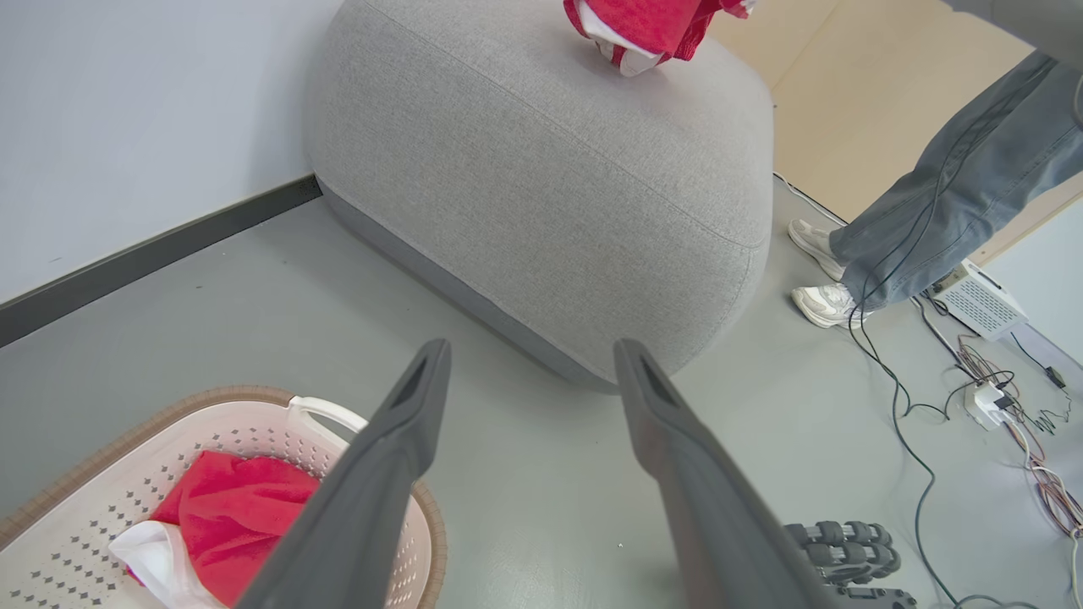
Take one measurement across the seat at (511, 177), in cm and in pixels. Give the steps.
Actual size ≈ 53.5 cm
Edge pixels: (305, 125), (769, 244)
Size in the image = √((769 - 305)² + (244 - 125)²) = 479 px
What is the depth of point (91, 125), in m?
0.334
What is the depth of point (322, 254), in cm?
57.6
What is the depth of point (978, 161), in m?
0.839
